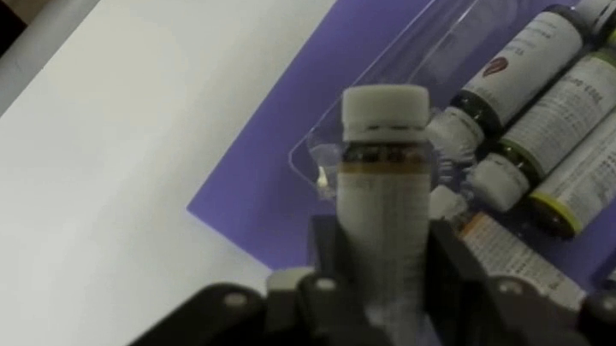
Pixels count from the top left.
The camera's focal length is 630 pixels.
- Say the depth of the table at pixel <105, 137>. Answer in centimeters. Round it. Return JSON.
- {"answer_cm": 31}
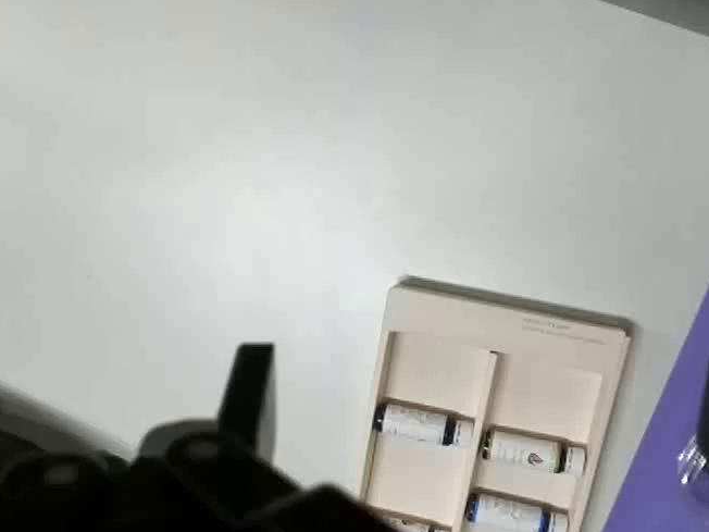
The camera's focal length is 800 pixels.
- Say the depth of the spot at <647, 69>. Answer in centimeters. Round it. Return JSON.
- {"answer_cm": 60}
